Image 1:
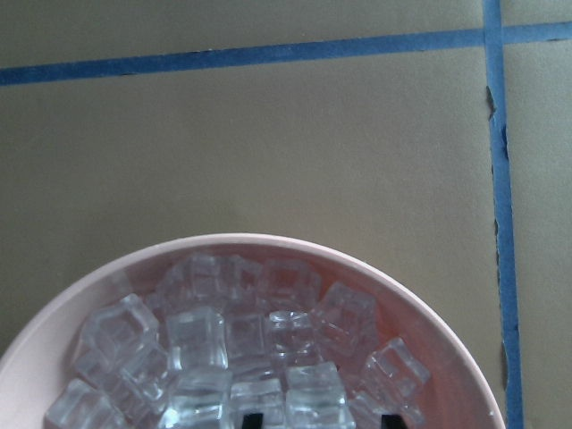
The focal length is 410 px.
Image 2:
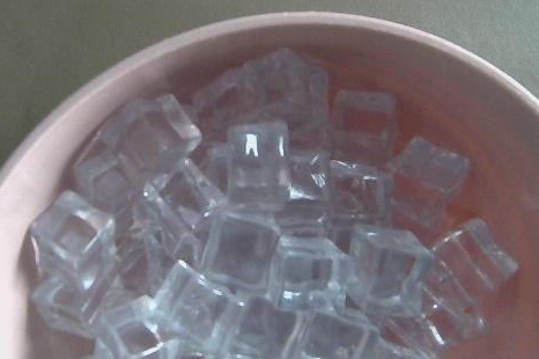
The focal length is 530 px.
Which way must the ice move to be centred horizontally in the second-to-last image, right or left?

right

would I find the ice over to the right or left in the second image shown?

right

